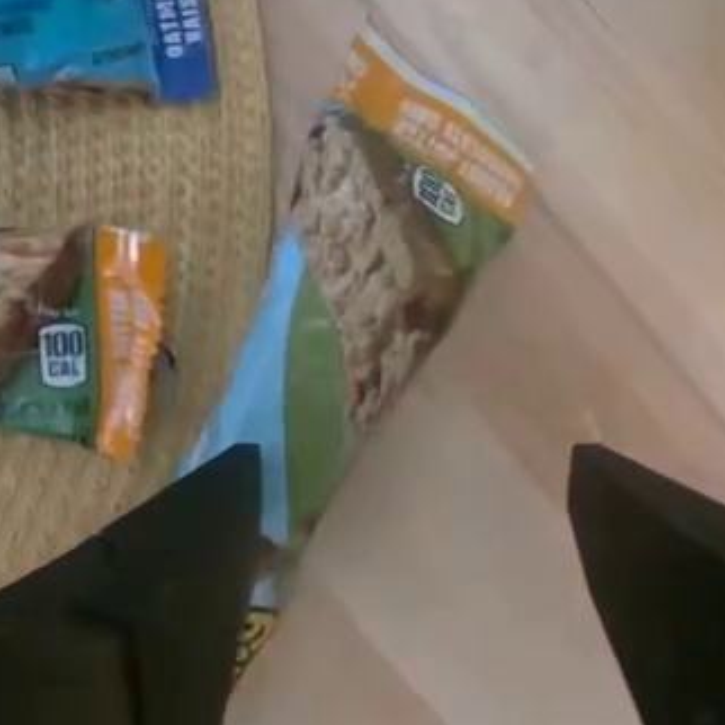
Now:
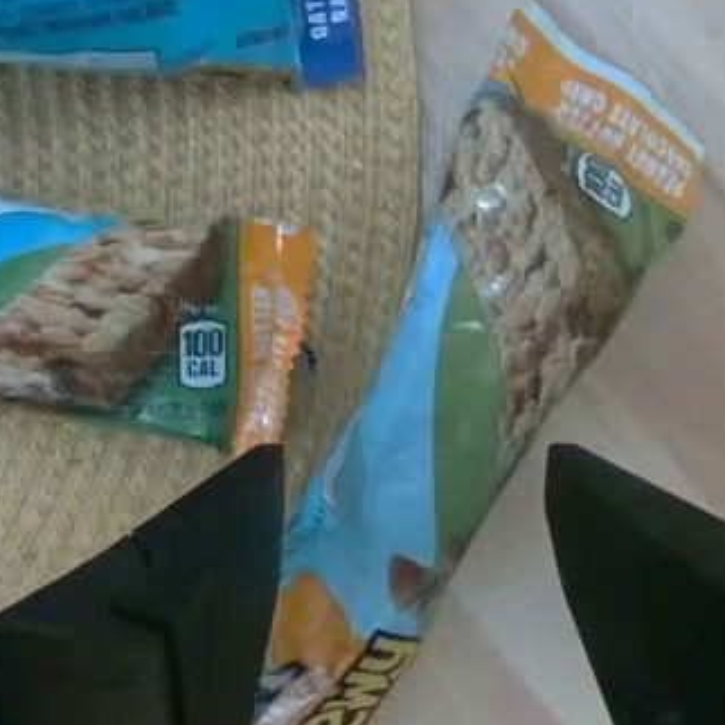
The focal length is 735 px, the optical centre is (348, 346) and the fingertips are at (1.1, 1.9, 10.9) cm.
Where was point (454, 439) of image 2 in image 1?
[304, 426]
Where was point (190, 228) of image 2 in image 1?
[47, 235]
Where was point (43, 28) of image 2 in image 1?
out of view
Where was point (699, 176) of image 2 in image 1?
[525, 188]
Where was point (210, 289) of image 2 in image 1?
[69, 293]
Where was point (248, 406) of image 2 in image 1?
[111, 403]
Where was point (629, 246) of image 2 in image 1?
[460, 250]
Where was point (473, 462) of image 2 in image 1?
[322, 446]
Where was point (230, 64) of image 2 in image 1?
[89, 79]
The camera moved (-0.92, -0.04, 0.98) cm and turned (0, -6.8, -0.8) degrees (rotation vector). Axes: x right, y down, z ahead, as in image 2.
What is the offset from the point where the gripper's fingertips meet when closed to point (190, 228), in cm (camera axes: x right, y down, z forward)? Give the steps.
Same point in image 1: (47, 235)
Lens distortion: small
With the camera's turn undone = (47, 235) rotated by (0, 6.8, 0.8) degrees = (146, 236)
Shift in x = 146 - 190 = -44 px
Pixels from centre = 146 - 348 = -202 px
Depth = (focal length · move right - pixels from centre · move ahead) / shift = (735 · (-0.92) - (-202) · 0.98) / (-44) = (-676.2 - (-197.96)) / (-44) = -478.24 / (-44) = 10.9 cm
Right of the camera = (x - centre x) · depth / focal length = (190 - 348) · 10.9 / 735 = -2.3 cm
Down from the camera = (y - centre y) · depth / focal length = (228 - 346) · 10.9 / 735 = -1.7 cm
From the fingertips = (right, down, depth) - fingertips = (-2.3, -1.7, 10.9) - (1.1, 1.9, 10.9) = (-3.4, -3.6, 0.0) cm
Between the fingers? no
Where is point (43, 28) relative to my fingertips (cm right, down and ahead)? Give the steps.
Same point in image 1: out of view, so can't triangulate
Estimated depth ≈ 10.3 cm
Right of the camera = (x - centre x) · depth / focal length = (43 - 348) · 10.3 / 735 = -4.3 cm
Down from the camera = (y - centre y) · depth / focal length = (28 - 346) · 10.3 / 735 = -4.5 cm
From the fingertips = (right, down, depth) - fingertips = (-4.3, -4.5, 10.3) - (1.1, 1.9, 10.9) = (-5.4, -6.4, -0.6) cm
Between the fingers? no
